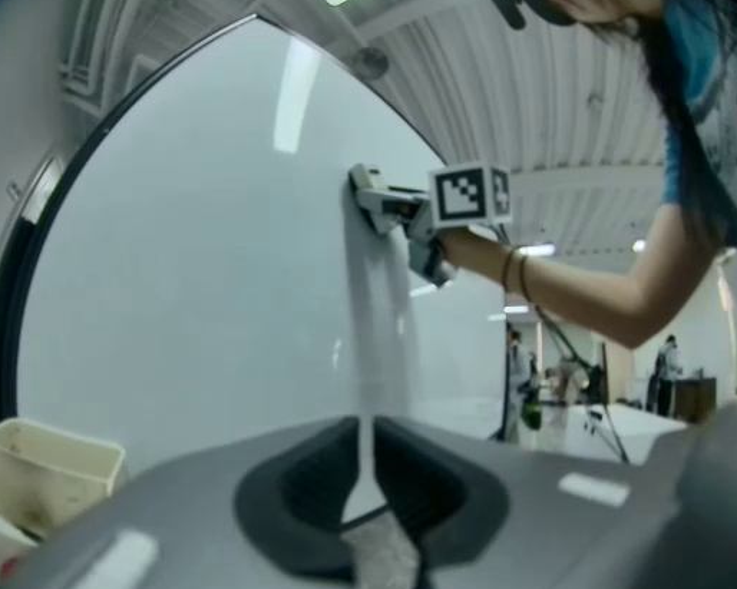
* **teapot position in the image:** No teapot in view.
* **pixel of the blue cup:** Blue cup not visible.
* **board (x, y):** column 191, row 301
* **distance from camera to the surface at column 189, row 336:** 162 millimeters.
